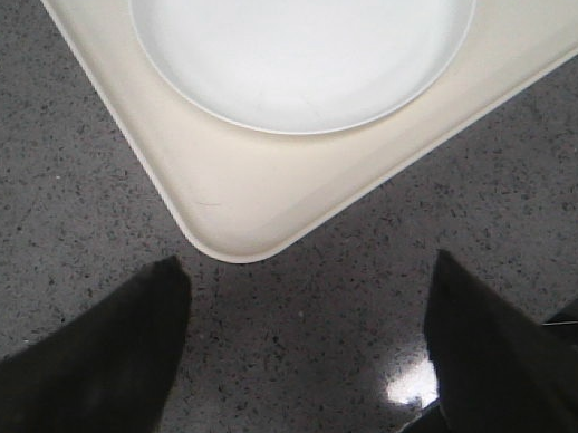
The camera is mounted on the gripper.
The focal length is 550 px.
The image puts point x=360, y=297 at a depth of 26.2 centimeters.
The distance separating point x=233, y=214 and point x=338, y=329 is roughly 7.6 centimeters.
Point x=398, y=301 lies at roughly 26.0 centimeters from the camera.
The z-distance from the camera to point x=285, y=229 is 27.2 centimeters.
